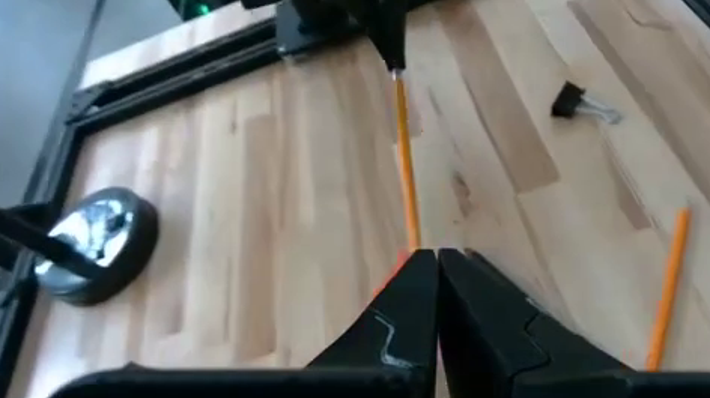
Input: By what amount is the point at (x=552, y=27) deeper than the point at (x=605, y=134)? A rough figure will do.
Output: ~0.09 m
Input: Which is further into the scene, the point at (x=83, y=238) or the point at (x=98, y=182)?
Output: The point at (x=98, y=182)
Input: What's the camera depth reading for the point at (x=342, y=304)? A rough figure will do.
Output: ~0.41 m
